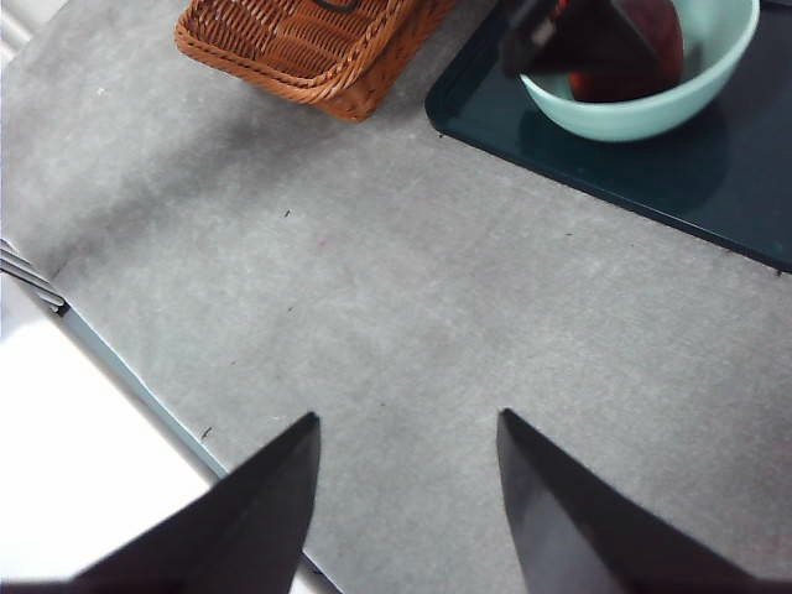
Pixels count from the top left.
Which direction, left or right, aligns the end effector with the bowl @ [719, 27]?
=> Right.
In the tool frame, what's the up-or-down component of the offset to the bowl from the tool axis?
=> Up: 98 mm.
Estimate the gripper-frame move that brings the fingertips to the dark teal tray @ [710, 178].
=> Right: 162 mm, up: 22 mm, forward: 197 mm.
